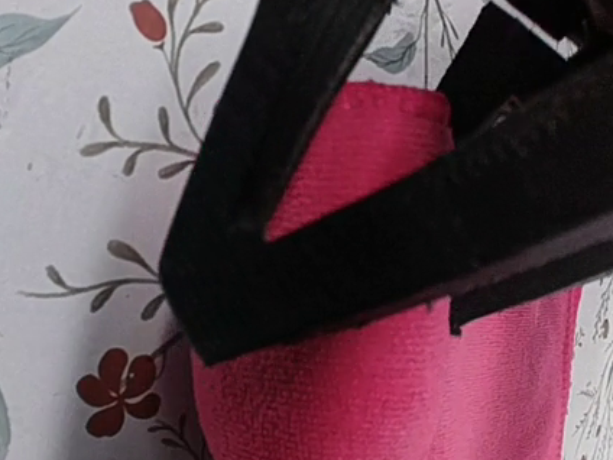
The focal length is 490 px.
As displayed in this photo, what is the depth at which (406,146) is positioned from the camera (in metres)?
0.071

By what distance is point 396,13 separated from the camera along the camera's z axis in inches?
5.63

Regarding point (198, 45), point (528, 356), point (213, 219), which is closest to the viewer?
point (213, 219)

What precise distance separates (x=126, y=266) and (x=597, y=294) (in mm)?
237

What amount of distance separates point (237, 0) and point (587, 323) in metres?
0.221

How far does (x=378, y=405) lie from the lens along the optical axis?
0.226 feet

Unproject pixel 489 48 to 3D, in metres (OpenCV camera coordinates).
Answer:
(0.041, -0.041, 0.100)

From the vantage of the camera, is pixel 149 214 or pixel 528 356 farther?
pixel 528 356

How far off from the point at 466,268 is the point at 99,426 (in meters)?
0.081

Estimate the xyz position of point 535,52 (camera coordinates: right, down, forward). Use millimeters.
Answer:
(50, -39, 95)

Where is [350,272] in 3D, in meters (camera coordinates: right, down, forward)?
(0.004, 0.004, 0.045)

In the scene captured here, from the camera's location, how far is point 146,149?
0.314 ft

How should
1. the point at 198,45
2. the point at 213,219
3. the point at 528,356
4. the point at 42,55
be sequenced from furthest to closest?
the point at 528,356 → the point at 198,45 → the point at 42,55 → the point at 213,219

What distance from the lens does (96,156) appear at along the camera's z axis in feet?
0.294

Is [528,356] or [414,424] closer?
[414,424]

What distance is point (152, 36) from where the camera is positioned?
97 mm

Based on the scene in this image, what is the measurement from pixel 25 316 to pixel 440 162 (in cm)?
7.8

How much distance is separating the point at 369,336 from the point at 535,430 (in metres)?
0.135

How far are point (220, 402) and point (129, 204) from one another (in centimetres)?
4.4

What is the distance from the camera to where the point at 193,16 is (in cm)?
10.3

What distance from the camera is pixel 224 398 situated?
7.3 centimetres

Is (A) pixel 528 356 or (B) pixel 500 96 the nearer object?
(B) pixel 500 96

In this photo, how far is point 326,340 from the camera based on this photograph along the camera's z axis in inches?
2.71
